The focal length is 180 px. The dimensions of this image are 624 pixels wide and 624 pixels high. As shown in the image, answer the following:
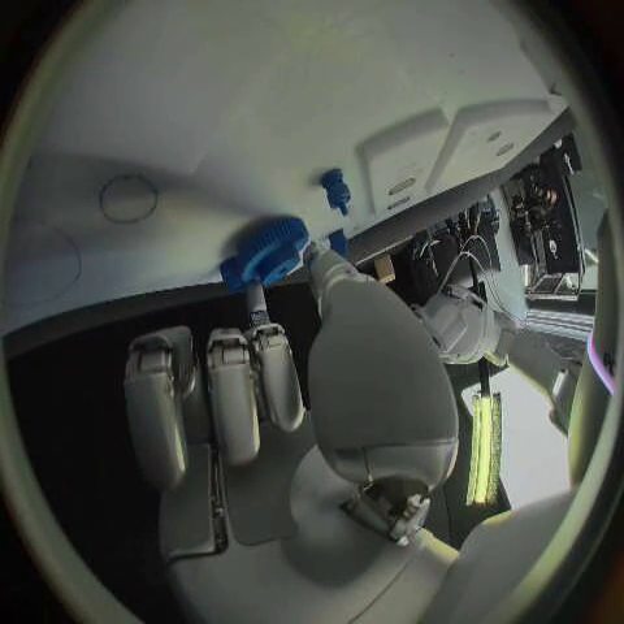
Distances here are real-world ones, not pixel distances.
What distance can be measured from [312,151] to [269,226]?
60 millimetres

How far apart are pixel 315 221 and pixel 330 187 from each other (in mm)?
58

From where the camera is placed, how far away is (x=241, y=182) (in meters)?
0.073

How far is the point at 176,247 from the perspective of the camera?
0.088 meters

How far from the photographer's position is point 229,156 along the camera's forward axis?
0.056 metres

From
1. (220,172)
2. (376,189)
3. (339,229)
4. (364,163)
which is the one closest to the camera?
(220,172)

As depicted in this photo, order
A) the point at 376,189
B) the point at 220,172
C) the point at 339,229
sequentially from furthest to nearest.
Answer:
the point at 339,229 > the point at 376,189 > the point at 220,172

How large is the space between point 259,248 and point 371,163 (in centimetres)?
8.6

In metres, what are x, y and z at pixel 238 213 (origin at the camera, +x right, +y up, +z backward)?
(-0.041, 0.047, -0.094)

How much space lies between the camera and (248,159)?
0.202 ft

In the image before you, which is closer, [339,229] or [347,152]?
[347,152]

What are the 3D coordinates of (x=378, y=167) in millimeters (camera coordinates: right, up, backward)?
(45, 73, -91)

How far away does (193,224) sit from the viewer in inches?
3.16

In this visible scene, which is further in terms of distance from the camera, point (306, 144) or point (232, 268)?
point (232, 268)

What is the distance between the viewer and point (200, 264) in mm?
125

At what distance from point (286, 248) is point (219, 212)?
54 mm

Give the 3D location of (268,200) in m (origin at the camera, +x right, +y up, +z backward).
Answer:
(-0.023, 0.053, -0.097)

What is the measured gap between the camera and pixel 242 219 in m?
0.101

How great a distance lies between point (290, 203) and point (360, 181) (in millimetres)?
53

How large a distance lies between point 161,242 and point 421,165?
0.179 metres

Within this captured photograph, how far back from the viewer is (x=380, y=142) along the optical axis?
2.89 inches

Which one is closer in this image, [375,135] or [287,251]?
[375,135]

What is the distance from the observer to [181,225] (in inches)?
2.96
